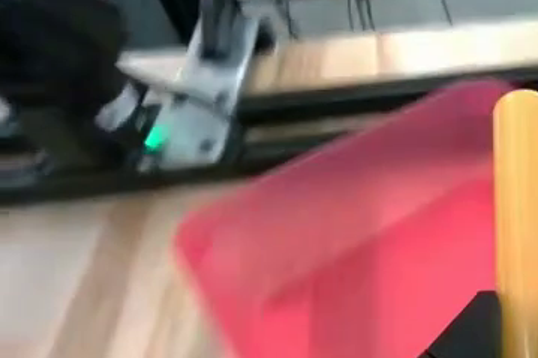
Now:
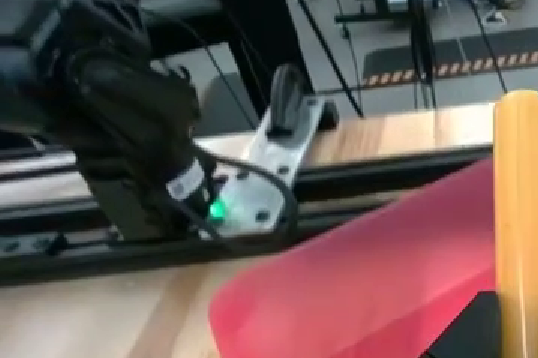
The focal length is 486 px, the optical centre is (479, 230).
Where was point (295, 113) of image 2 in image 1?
[229, 33]
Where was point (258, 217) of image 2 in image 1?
[200, 149]
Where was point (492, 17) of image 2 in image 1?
out of view
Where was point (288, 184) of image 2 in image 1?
[229, 113]
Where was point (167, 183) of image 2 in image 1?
[97, 111]
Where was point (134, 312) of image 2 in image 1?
[75, 242]
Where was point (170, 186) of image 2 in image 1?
[100, 115]
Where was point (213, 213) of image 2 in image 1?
[150, 144]
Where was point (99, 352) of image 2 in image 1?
[45, 286]
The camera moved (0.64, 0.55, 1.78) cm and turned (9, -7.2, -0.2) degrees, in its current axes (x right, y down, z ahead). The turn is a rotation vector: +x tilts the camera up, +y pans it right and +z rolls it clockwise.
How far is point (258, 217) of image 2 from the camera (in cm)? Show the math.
Match in image 1: (200, 149)
Lens distortion: small
Without the rotation = (200, 149) rotated by (-9, 7.2, 0.2) degrees = (279, 228)
Shift in x = 279 − 258 = 21 px
Pixels from centre = 279 − 479 = -200 px
Depth = (focal length × move right − pixels from centre × move ahead) / shift = (486 × 0.64 − (-200) × 1.78) / 21 = (311.04 − (-356)) / 21 = 667.04 / 21 = 31.8 cm
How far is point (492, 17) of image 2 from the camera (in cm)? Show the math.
Match in image 1: out of view, so can't triangulate
Estimated depth ≈ 312.8 cm
